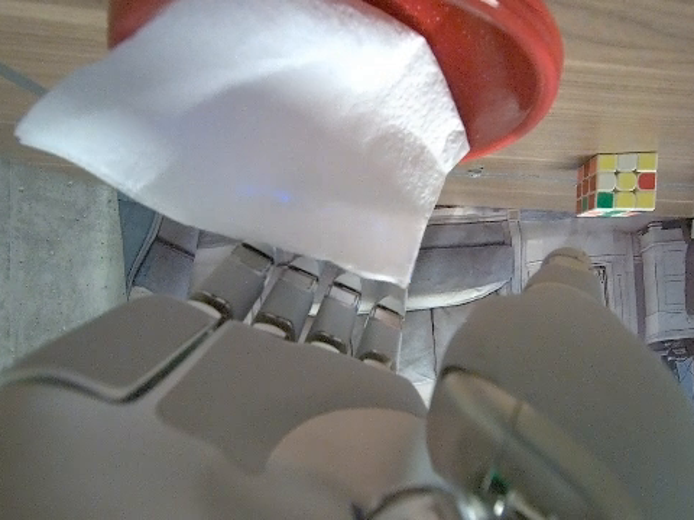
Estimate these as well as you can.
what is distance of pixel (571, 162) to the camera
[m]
0.362 m
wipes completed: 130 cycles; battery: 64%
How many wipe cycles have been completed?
130 wipe cycles have been completed.
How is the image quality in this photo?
The photo is somewhat soft and grainy, with a bright, washed-out look on the white sheet.
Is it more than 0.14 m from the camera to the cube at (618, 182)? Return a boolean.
True
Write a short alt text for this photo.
A gray robotic hand at a white sheet of paper-like material by a shiny red object, with a colorful puzzle cube on a wooden surface nearby.
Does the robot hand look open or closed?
Mostly open, fingers extended
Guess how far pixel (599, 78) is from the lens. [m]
0.198 m
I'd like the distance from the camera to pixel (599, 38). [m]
0.163 m
